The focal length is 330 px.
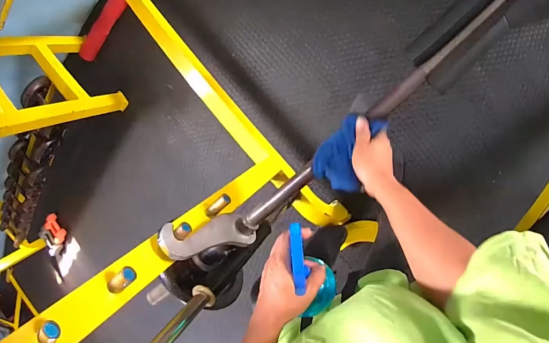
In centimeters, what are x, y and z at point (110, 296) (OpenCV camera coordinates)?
(-24.9, 19.5, 43.1)

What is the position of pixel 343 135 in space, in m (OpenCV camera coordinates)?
(0.116, -0.060, 0.550)

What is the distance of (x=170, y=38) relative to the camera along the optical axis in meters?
1.058

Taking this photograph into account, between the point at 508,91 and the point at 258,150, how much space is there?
34.23 inches

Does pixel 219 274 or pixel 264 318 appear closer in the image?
pixel 264 318

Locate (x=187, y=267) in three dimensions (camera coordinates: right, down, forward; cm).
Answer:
(-20.0, 22.2, 71.6)

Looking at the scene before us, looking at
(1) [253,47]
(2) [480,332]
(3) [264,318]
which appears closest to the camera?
(2) [480,332]

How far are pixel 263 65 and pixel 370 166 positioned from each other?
2.643ft

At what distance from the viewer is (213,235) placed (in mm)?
621

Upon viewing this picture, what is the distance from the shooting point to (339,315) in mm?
382

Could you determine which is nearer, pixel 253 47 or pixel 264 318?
pixel 264 318

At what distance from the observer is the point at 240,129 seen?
1049 mm

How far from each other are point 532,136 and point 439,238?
894 mm

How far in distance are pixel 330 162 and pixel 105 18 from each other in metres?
1.308

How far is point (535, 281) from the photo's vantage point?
20.9 centimetres

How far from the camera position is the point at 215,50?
122.2cm

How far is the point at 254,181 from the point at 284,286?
53.6 centimetres

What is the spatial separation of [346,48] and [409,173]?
1.641 feet

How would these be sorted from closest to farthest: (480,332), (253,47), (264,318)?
(480,332)
(264,318)
(253,47)

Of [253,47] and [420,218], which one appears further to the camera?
[253,47]

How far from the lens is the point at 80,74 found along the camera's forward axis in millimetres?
1436

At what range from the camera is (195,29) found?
121.7 cm

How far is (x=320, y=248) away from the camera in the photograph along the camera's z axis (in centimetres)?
98.8
